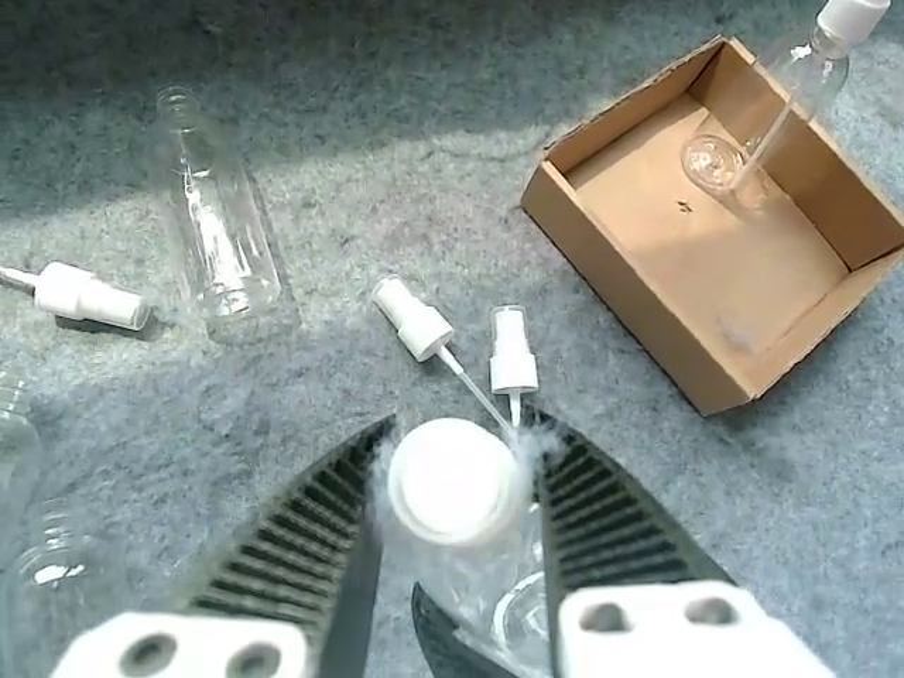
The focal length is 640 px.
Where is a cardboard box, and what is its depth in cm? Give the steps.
Position in the image: (729, 293)
Endpoints: (616, 101), (821, 338)
Size in pixels = sqrt((821 - 616)**2 + (338 - 101)**2) = 313 px
Physical size ~ 15.9 cm
Depth = focal length * physical size / size in pixels = 640 * 15.9 / 313 = 32.5 cm
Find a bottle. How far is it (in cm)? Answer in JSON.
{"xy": [808, 64], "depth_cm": 30.2}
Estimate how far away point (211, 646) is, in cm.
7.3
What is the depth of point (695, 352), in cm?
30.8
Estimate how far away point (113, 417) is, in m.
0.282
